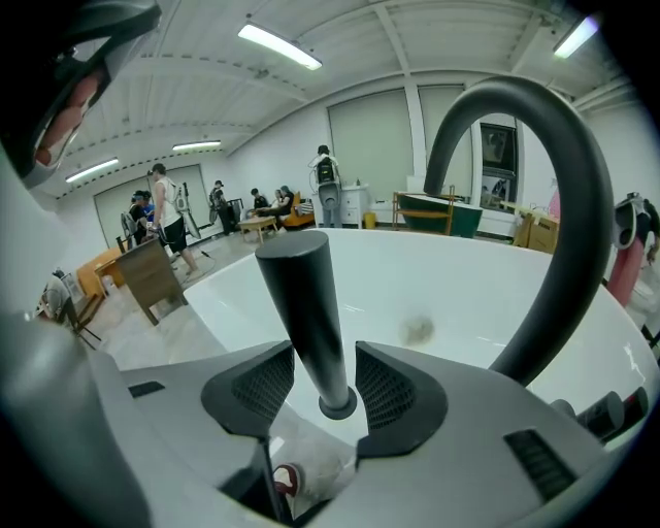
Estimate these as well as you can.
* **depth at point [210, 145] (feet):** 10.5
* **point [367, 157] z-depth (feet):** 8.1
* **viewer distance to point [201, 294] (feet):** 1.3
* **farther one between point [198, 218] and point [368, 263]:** point [198, 218]
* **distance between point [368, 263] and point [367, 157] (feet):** 8.8
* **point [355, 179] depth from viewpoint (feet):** 9.1
